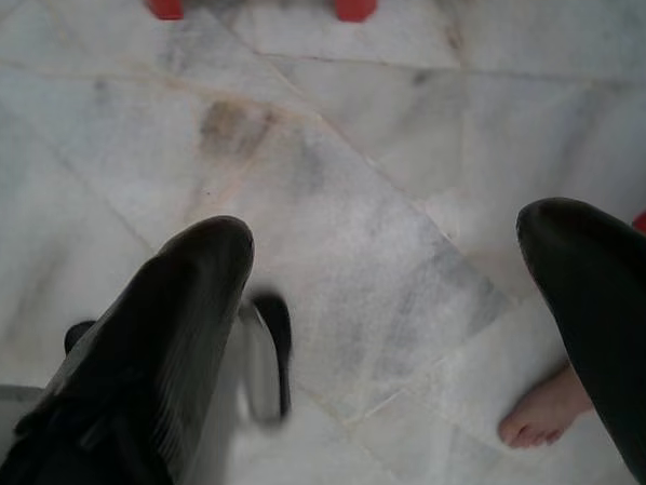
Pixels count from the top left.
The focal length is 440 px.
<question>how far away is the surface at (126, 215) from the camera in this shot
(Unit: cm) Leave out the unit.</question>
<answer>65.5</answer>
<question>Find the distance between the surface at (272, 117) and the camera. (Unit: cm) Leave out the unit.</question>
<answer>66.7</answer>
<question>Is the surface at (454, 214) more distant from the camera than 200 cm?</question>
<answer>No</answer>
